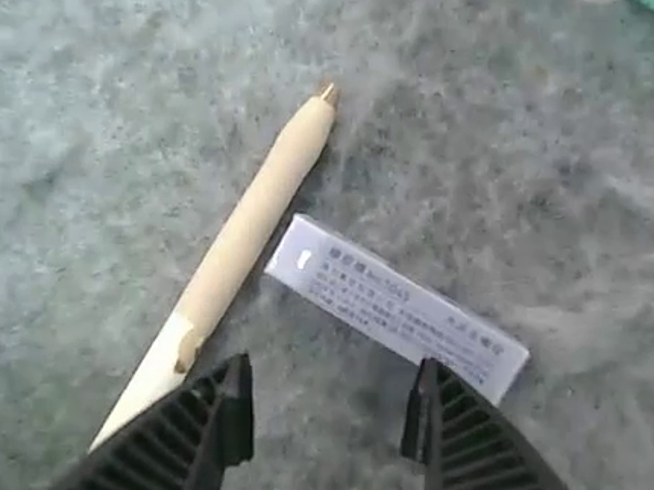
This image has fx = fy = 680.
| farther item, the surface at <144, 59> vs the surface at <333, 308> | the surface at <144, 59> |
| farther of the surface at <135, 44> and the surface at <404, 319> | the surface at <135, 44> |
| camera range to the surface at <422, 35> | 18.0 cm |
